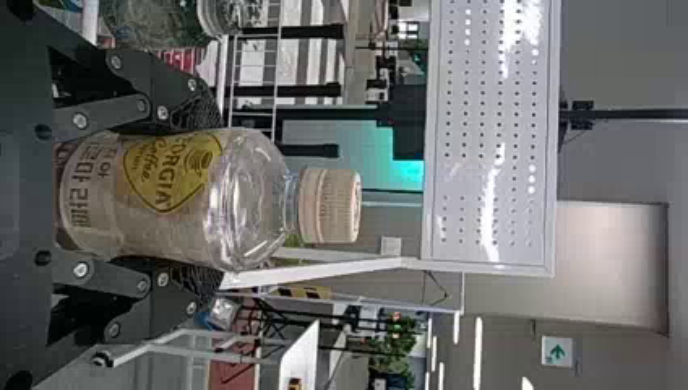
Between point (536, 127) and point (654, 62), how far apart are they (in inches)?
93.19

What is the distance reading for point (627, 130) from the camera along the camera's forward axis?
227.4 centimetres

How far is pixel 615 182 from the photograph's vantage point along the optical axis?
2328mm

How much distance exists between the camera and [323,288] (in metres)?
2.096

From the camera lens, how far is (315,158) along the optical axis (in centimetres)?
229.0

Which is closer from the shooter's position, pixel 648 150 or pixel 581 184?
pixel 648 150

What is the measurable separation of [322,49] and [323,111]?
3677mm

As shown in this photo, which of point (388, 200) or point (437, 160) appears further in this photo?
point (388, 200)

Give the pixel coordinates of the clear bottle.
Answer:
(171,199)

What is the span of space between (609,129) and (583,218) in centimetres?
90.7

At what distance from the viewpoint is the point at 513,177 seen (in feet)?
1.704

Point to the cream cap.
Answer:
(330,203)

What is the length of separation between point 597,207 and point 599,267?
1.100ft

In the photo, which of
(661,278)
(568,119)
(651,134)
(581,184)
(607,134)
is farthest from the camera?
(581,184)

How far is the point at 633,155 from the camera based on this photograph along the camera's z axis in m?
2.194

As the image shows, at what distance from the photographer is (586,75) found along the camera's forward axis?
2812 mm

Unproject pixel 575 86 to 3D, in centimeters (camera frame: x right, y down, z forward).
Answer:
(192.2, -90.6, 297.2)

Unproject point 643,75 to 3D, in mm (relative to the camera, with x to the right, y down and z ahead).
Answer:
(1858, -745, 2207)

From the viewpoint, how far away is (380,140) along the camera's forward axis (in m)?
2.247
